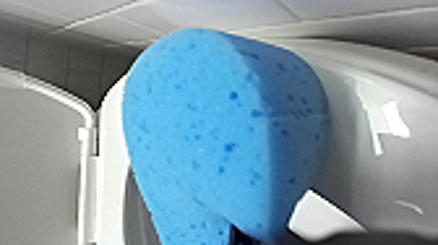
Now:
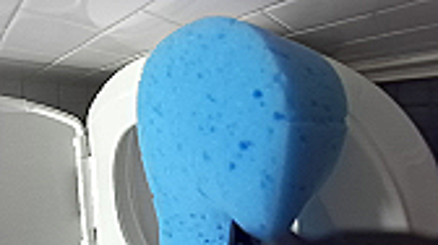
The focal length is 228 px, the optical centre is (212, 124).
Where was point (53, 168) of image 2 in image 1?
[52, 162]
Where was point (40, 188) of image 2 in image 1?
[33, 186]
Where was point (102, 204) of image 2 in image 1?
[107, 218]
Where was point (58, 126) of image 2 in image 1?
[64, 110]
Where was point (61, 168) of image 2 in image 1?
[62, 163]
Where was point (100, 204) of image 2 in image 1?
[104, 217]
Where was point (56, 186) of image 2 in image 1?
[53, 185]
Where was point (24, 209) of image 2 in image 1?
[11, 210]
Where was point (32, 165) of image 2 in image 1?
[26, 157]
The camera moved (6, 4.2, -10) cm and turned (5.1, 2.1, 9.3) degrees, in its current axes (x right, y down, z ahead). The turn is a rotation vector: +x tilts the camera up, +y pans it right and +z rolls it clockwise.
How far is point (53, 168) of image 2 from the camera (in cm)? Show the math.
In image 1: (52, 162)
Lens distortion: small
Without the rotation = (52, 162) rotated by (-5.1, -2.1, -9.3) degrees = (45, 212)
Parallax in y = 212 - 168 = 44 px
Pixels from centre = 212 - 124 = 88 px
Depth = (focal length * move down - pixels from centre * move ahead) / parallax = (228 * 4.2 - 88 * (-10)) / 44 = (957.6 - (-880)) / 44 = 1837.6 / 44 = 41.8 cm
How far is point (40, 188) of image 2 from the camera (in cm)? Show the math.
In image 1: (33, 186)
Lens distortion: small
Without the rotation = (33, 186) rotated by (-5.1, -2.1, -9.3) degrees = (27, 242)
Parallax in y = 242 - 188 = 54 px
Pixels from centre = 242 - 124 = 118 px
Depth = (focal length * move down - pixels from centre * move ahead) / parallax = (228 * 4.2 - 118 * (-10)) / 54 = (957.6 - (-1180)) / 54 = 2137.6 / 54 = 39.6 cm
